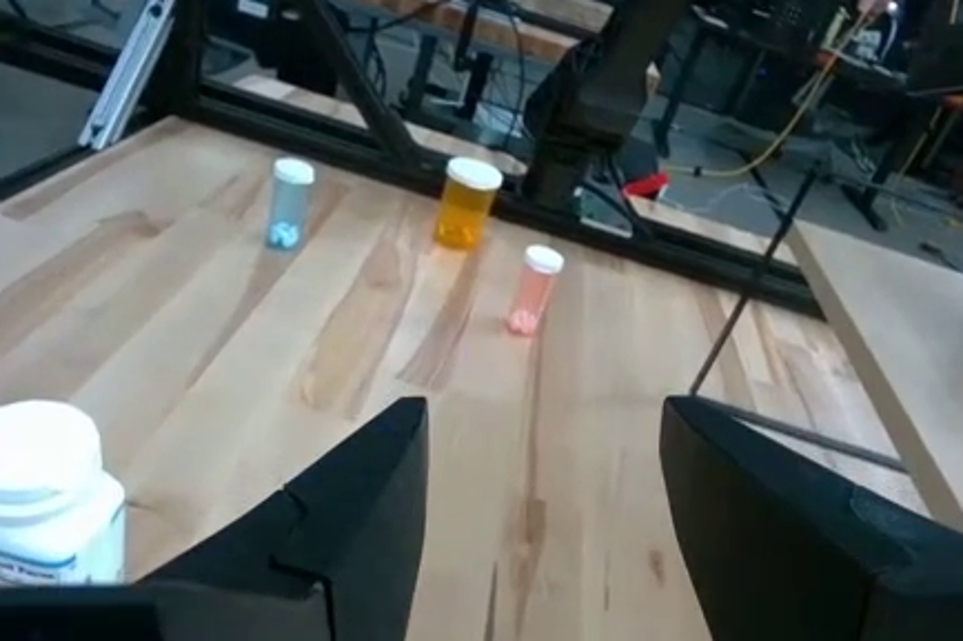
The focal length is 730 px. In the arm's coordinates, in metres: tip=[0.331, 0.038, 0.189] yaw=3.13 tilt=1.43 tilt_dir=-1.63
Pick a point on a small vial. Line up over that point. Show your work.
Small vial: at (540, 271)
Spot straight below the gripper: below the image
Offset right in the image ≈ 0.062 m
Offset up in the image ≈ 0.367 m
Image right, in the arm's axes = (cos(yaw), sin(yaw)) = (cos(3.13), sin(3.13)) = (-1.000, 0.012)
Image up, in the arm's axes = (-sin(yaw), cos(yaw)) = (-0.012, -1.000)
Move = offset right × image right + offset up × image up = 0.062 × (-1.000, 0.012) + 0.367 × (-0.012, -1.000) = (-0.066, -0.366) m
Target = tip + move = (0.331, 0.038) + (-0.066, -0.366) = (0.265, -0.328) m
Length of the move = √((-0.066)² + (-0.366)²) = 0.372 m
Lined up before moving (within 0.02 m)? 0.372 ≥ 0.02, so no
